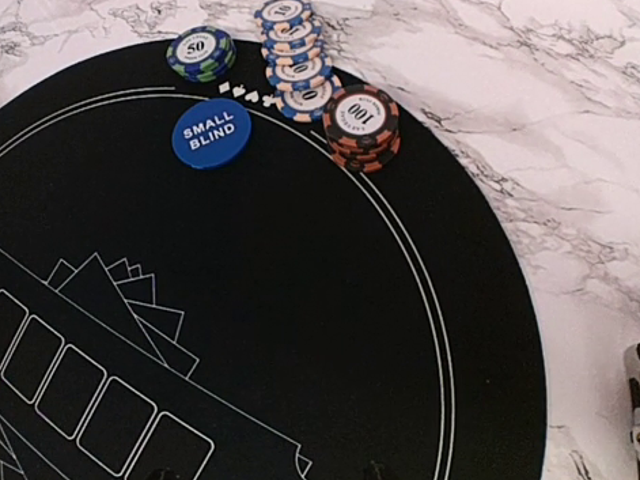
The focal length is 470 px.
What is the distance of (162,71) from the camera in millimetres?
293

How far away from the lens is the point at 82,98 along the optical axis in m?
0.297

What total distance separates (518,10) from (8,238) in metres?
0.381

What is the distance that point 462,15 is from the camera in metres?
0.284

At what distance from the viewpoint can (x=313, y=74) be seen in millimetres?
264

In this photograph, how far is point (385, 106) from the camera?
9.46 inches

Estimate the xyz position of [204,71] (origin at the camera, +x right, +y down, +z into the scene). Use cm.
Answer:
(-7.0, -10.5, 27.2)

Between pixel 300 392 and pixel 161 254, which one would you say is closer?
pixel 300 392

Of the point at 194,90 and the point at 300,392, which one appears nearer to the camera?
the point at 300,392

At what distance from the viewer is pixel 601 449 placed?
18.6 centimetres

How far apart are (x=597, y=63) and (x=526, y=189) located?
0.389 ft

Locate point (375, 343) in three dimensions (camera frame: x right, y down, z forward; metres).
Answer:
(0.027, 0.048, 0.216)

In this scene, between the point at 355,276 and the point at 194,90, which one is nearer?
the point at 355,276

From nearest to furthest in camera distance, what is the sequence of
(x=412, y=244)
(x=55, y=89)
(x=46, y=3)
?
(x=412, y=244) → (x=55, y=89) → (x=46, y=3)

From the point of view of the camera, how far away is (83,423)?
215 millimetres

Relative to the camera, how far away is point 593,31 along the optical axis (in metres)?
0.271

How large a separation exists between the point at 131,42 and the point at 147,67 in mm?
39

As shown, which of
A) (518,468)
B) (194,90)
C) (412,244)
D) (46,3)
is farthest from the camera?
(46,3)

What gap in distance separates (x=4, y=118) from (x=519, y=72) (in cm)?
37.5

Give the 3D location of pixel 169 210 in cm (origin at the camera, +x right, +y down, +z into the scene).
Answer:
(-8.4, -1.7, 25.3)

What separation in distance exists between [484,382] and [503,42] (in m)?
0.209

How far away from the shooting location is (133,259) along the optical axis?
9.67 inches

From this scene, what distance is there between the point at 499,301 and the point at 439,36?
172 millimetres
